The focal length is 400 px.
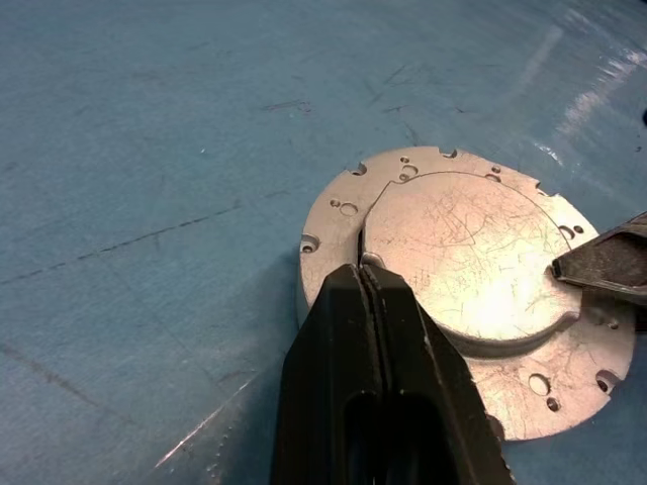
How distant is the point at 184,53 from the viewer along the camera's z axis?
0.706 feet

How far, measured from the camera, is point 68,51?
192mm

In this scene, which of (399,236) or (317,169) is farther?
(317,169)

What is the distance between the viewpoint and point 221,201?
0.520 feet

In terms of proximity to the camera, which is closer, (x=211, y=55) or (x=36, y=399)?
(x=36, y=399)

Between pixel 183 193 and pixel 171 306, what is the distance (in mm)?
50

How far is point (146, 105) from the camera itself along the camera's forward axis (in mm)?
182

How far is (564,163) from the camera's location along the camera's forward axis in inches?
9.81

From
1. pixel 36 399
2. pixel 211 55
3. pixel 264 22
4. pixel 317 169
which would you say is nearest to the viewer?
pixel 36 399

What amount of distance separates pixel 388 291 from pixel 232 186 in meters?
0.104

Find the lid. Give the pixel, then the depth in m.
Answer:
(471,253), 0.111 m

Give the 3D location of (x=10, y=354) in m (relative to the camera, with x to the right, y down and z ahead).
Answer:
(-0.086, 0.030, 0.107)

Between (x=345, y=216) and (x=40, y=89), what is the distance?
0.151 m

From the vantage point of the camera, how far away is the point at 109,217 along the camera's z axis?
14.1cm

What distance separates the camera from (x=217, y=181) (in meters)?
0.164

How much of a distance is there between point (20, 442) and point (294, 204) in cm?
11.4

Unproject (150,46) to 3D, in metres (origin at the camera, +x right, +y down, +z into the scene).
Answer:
(-0.093, -0.106, 0.211)

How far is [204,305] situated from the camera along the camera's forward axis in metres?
0.130
